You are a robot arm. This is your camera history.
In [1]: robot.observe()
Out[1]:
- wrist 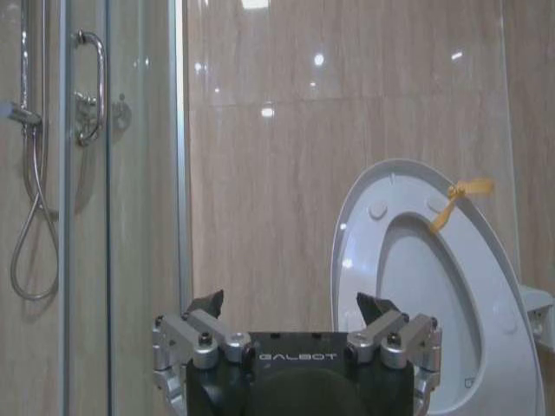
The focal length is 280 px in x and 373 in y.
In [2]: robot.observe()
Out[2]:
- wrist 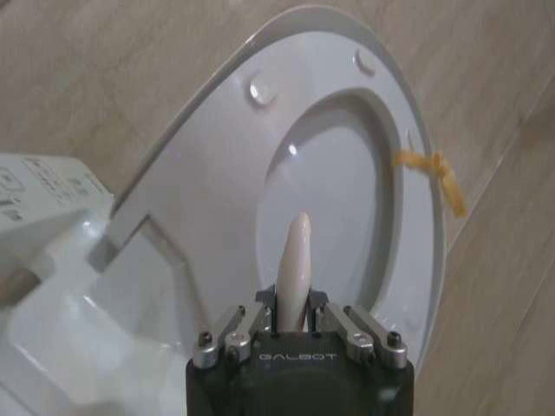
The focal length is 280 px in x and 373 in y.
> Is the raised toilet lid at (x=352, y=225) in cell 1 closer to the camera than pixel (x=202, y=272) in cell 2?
no
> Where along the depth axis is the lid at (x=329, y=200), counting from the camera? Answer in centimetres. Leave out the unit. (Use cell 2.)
43.7
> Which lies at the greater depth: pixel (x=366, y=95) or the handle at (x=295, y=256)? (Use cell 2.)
pixel (x=366, y=95)
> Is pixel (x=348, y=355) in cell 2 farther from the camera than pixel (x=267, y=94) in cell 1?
no
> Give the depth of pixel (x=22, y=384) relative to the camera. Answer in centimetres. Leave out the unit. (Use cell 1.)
85.9
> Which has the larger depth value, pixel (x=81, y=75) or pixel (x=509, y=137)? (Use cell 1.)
pixel (x=509, y=137)
